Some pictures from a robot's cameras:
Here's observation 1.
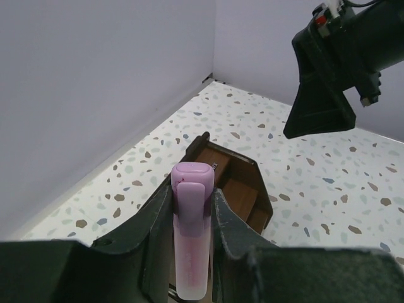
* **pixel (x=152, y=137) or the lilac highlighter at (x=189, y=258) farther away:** pixel (x=152, y=137)
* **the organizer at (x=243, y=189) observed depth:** 34 cm
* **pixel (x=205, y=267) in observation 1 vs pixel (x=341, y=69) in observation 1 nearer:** pixel (x=205, y=267) in observation 1
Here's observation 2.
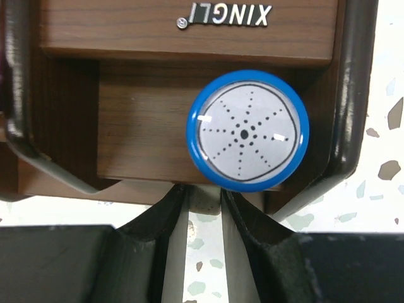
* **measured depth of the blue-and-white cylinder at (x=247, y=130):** 7 cm
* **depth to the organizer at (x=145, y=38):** 8 cm
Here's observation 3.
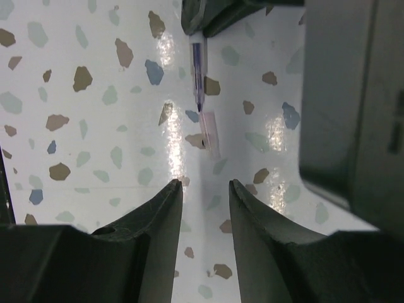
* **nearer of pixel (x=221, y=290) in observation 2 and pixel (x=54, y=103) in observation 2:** pixel (x=54, y=103) in observation 2
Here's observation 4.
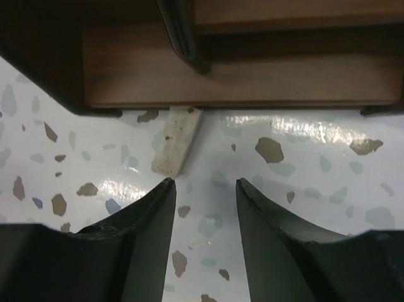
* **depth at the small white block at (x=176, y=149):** 17 cm
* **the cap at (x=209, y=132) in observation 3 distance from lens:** 18 cm
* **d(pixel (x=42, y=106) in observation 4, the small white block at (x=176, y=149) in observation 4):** 13 cm
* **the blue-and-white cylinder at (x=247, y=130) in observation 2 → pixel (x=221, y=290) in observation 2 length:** 19 cm
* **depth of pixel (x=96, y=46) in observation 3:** 18 cm
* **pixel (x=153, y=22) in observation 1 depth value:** 49 cm
